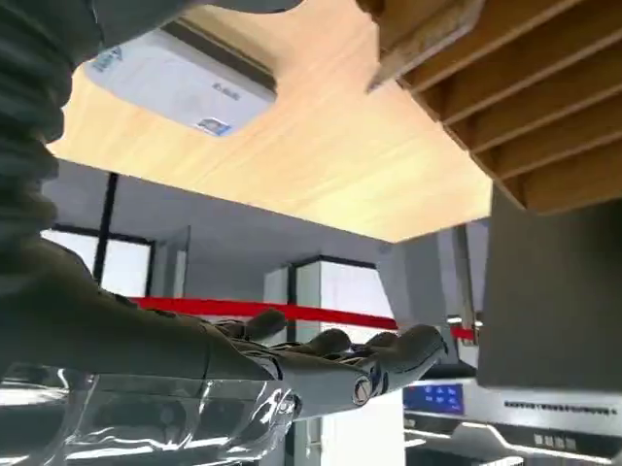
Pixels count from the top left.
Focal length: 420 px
Comparing the spot at (610, 31) with the spot at (190, 28), the object at greater depth is the spot at (190, 28).
Comparing the spot at (354, 97) with the spot at (486, 77), the object at greater depth is the spot at (354, 97).
Comparing the spot at (489, 19) with the spot at (104, 77), the object at greater depth is the spot at (104, 77).
Relative to the camera, the spot at (542, 139) sits at a depth of 219 millimeters.
The segment joining the spot at (190, 28) and the spot at (542, 139) has a length of 241 millimeters.
The real-world distance between the spot at (486, 77) and the spot at (354, 97) is approximately 172 millimeters.
